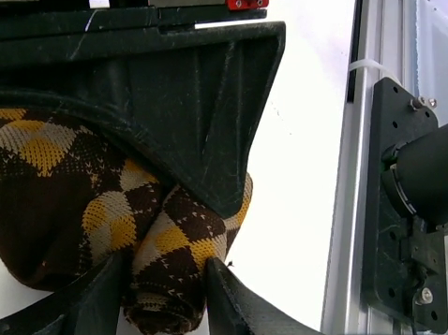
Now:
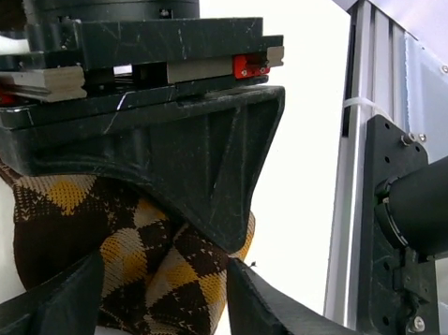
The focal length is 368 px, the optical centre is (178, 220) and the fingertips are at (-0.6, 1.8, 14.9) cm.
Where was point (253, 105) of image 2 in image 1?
[249, 42]
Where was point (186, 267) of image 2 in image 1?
[176, 231]
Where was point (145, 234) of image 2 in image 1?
[133, 197]
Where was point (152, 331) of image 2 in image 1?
[139, 301]
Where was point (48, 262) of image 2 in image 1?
[24, 227]
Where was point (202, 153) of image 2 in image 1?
[192, 101]
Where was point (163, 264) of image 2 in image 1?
[152, 229]
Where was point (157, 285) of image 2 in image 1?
[145, 251]
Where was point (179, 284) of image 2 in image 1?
[168, 249]
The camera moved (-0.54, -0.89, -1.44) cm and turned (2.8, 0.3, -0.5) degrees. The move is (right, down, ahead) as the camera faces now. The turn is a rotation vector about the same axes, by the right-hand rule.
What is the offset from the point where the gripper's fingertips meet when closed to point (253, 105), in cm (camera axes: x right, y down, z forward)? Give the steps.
In image 1: (249, 42)
Lens distortion: small
Corrected for the turn = (249, 42) rotated by (-2.8, -0.3, 0.5) degrees = (247, 64)
Parallax in y = 64 - 105 = -41 px
Pixels from centre = 64 - 220 = -156 px
Depth = (focal length · move down - pixels from centre · move ahead) / parallax = (368 · (-0.89) - (-156) · (-1.44)) / (-41) = (-327.52 - 224.64) / (-41) = -552.16 / (-41) = 13.5 cm
Right of the camera = (x - centre x) · depth / focal length = (253 - 178) · 13.5 / 368 = 2.8 cm
Down from the camera = (y - centre y) · depth / focal length = (105 - 220) · 13.5 / 368 = -4.2 cm
From the fingertips = (right, down, depth) - fingertips = (2.8, -4.2, 13.5) - (-0.6, 1.8, 14.9) = (3.4, -6.0, -1.4) cm
If I closed now, would that point be between the fingertips? no
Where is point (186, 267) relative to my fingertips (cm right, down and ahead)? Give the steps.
In image 1: (176, 231)
Lens distortion: small
Corrected for the turn = (176, 231) rotated by (-2.8, -0.3, 0.5) degrees = (174, 249)
Parallax in y = 249 - 267 = -18 px
Pixels from centre = 249 - 220 = 29 px
Depth = (focal length · move down - pixels from centre · move ahead) / parallax = (368 · (-0.89) - 29 · (-1.44)) / (-18) = (-327.52 - (-41.76)) / (-18) = -285.76 / (-18) = 15.9 cm
Right of the camera = (x - centre x) · depth / focal length = (186 - 178) · 15.9 / 368 = 0.3 cm
Down from the camera = (y - centre y) · depth / focal length = (267 - 220) · 15.9 / 368 = 2.0 cm
From the fingertips = (right, down, depth) - fingertips = (0.3, 2.0, 15.9) - (-0.6, 1.8, 14.9) = (0.9, 0.2, 1.0) cm
If I closed now, would that point be between the fingertips? yes
